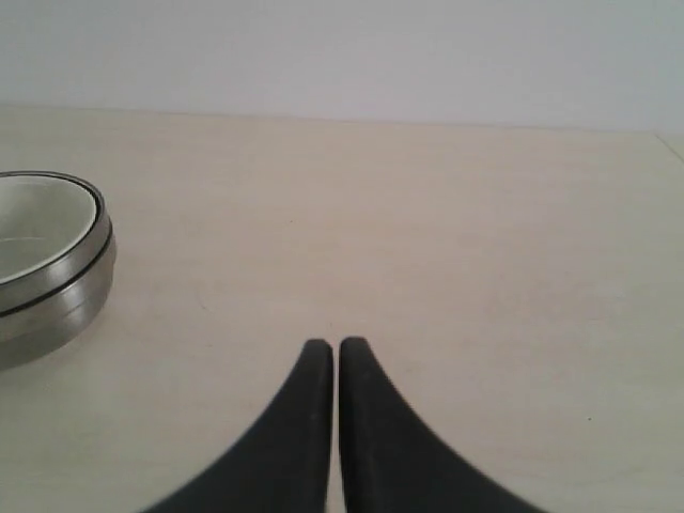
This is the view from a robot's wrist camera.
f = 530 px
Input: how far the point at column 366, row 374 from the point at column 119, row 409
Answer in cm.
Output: 26.4 centimeters
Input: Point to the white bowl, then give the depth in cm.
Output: column 33, row 236, 35.8 centimeters
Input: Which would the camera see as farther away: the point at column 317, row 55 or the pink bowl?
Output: can't see any pink bowl
